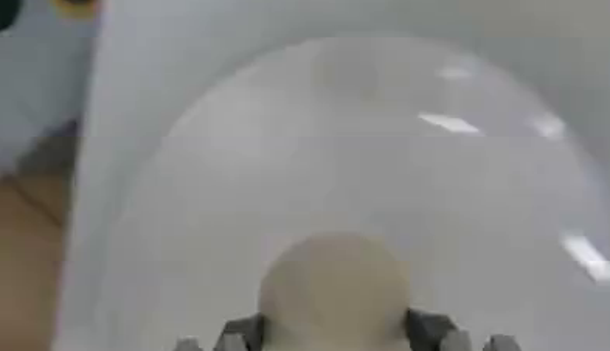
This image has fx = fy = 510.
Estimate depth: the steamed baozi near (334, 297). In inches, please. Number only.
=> 7.4
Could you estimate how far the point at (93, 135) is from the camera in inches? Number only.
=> 11.5
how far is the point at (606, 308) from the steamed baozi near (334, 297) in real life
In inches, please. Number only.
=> 8.5
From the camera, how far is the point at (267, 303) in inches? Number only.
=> 7.4
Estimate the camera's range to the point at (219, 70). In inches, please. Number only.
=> 12.1
